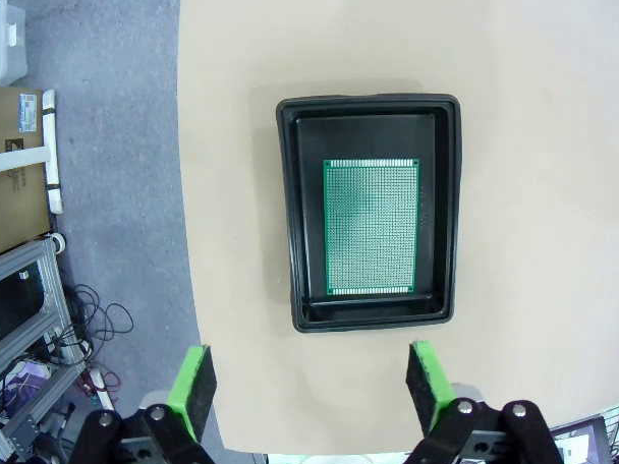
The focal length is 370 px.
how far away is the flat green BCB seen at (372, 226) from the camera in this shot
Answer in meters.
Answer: The flat green BCB seen at (372, 226) sits about 0.309 m away.
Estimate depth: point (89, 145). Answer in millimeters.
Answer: Estimated at 1143 mm.
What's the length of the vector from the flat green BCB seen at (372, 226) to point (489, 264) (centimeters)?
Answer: It comes to 12.1 cm.
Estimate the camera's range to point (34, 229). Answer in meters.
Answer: That's 1.121 m.
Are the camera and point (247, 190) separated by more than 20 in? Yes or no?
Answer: no
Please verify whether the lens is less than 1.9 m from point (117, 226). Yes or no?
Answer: yes
